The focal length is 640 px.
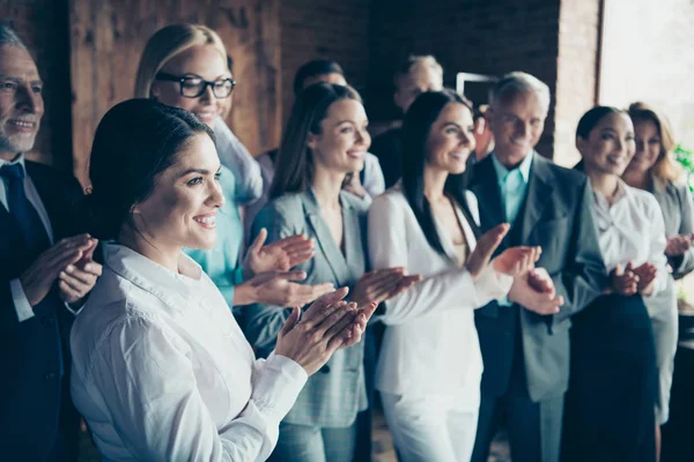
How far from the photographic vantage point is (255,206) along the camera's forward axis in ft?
9.68

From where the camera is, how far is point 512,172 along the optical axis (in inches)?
108

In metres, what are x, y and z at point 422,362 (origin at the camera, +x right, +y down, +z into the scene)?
(0.26, 0.45, 2.22)

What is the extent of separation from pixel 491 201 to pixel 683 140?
267 cm

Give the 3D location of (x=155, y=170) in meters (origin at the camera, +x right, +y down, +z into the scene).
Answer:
(-0.38, -0.12, 1.28)

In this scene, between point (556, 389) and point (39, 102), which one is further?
point (556, 389)

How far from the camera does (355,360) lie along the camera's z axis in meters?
2.20

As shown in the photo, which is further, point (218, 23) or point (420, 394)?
point (218, 23)

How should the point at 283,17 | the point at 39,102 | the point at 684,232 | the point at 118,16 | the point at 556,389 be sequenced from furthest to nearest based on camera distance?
the point at 283,17
the point at 118,16
the point at 684,232
the point at 556,389
the point at 39,102

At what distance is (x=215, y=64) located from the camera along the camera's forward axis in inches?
86.6

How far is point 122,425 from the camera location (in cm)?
118

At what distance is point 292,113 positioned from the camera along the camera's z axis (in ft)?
8.01

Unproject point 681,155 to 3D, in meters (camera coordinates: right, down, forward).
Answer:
(2.04, -0.46, 3.91)

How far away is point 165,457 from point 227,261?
3.74 feet

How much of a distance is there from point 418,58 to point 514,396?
228 cm

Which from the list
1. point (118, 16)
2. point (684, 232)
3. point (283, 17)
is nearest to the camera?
point (684, 232)

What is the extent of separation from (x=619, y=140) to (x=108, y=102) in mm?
3288

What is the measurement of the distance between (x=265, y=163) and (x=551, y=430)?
1.83 m

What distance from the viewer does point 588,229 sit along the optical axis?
8.77 ft

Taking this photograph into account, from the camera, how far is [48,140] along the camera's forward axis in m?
4.27

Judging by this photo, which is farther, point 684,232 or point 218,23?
point 218,23

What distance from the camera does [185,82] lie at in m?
2.14

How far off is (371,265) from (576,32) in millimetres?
3343
